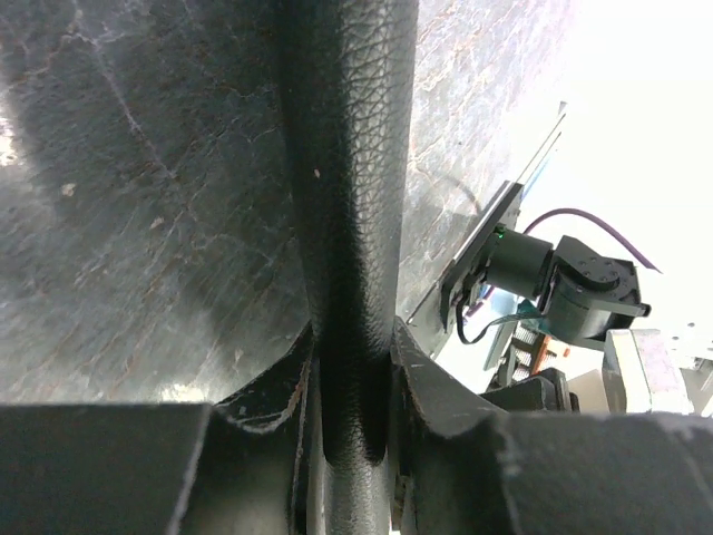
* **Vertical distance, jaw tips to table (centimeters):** 5.0
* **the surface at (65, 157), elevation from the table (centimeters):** 0.0
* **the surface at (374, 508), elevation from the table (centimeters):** 8.0
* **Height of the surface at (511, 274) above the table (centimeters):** 4.2
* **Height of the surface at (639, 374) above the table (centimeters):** 14.3
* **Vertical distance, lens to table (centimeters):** 11.1
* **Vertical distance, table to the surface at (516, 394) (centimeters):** 9.8
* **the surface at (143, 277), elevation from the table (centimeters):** 0.0
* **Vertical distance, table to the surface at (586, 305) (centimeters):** 11.5
